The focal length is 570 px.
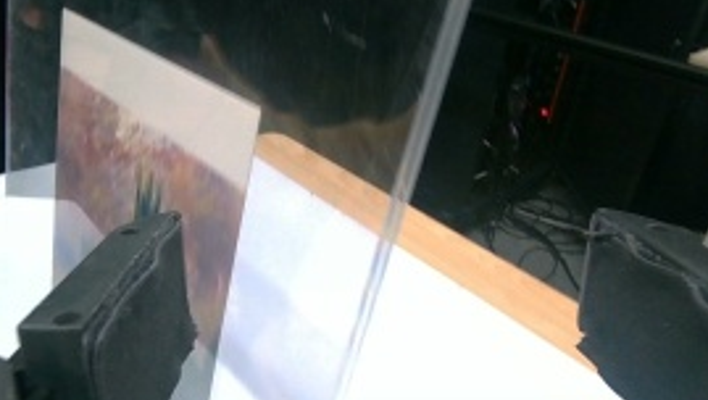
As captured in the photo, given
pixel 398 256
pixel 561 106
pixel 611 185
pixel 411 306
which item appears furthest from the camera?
pixel 561 106

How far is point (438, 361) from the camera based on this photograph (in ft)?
1.373

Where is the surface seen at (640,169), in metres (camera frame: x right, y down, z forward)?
(0.813, -0.085, 1.652)

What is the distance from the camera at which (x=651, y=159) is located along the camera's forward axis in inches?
64.19

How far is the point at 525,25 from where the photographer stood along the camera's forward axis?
45.62 inches

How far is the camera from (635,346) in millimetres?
85

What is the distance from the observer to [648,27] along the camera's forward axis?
164.9 cm

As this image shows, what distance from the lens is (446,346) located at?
0.433m

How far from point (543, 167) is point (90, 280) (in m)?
2.155

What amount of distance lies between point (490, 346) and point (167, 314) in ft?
1.277

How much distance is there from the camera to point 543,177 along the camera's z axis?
2.110 metres

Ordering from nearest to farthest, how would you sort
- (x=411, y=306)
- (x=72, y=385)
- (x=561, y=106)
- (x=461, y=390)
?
1. (x=72, y=385)
2. (x=461, y=390)
3. (x=411, y=306)
4. (x=561, y=106)

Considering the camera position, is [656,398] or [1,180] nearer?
[656,398]

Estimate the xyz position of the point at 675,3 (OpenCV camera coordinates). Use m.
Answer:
(0.857, -0.524, 1.561)

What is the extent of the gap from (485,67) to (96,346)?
156.0 centimetres

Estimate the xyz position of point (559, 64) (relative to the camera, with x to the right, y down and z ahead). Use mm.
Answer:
(690, -456, 1959)

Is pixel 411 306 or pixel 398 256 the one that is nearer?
pixel 411 306

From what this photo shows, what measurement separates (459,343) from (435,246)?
0.158 meters

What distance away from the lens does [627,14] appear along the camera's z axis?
1724mm

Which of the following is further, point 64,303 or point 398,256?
point 398,256

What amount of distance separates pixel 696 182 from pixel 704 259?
5.731ft

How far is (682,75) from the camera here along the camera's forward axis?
3.222 ft
